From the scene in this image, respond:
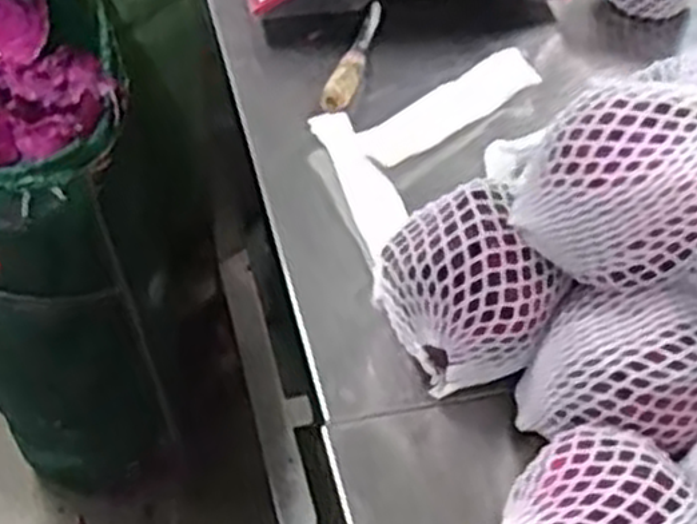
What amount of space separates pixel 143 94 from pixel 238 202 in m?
0.344

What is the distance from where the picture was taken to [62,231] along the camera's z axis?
1.124 metres

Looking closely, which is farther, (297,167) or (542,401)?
(297,167)

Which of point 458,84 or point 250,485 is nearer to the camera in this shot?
point 458,84

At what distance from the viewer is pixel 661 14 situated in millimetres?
1063

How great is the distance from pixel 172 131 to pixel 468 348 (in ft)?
3.065

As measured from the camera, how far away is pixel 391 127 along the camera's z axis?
916 mm

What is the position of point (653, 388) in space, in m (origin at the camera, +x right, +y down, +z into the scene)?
(0.189, 0.079, 0.629)

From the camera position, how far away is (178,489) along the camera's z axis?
148.9 cm

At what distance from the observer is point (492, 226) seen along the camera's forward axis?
2.236 feet

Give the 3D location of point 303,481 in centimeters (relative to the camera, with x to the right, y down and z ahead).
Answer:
(-6.3, 30.5, 136.7)

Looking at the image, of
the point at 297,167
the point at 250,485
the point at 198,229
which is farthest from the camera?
the point at 198,229

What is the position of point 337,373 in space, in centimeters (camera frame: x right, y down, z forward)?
(-0.9, 8.6, 76.6)

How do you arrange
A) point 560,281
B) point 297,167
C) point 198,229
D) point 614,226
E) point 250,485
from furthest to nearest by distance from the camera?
point 198,229 > point 250,485 > point 297,167 > point 560,281 > point 614,226

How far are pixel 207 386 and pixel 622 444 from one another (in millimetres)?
1023

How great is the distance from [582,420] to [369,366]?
0.618ft

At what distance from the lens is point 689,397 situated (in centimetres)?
64.0

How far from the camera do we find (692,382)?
63.7 cm

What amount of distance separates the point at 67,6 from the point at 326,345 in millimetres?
682

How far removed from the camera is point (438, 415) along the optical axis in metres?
0.754

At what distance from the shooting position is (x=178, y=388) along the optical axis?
5.114 feet

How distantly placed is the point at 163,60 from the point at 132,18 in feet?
0.329

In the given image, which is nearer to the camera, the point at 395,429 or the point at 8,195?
the point at 395,429
